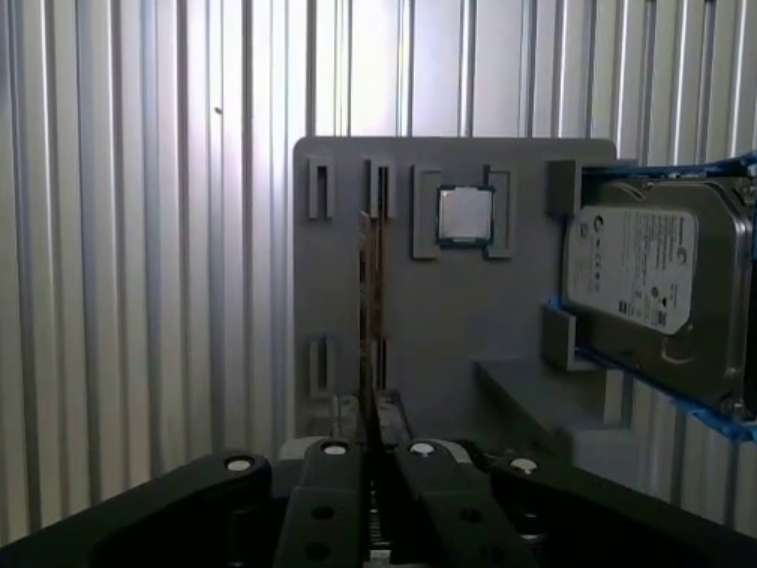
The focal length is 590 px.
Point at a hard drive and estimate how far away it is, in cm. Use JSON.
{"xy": [672, 297], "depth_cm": 27.5}
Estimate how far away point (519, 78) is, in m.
0.375
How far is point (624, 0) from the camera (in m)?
0.375
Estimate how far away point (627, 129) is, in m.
0.383
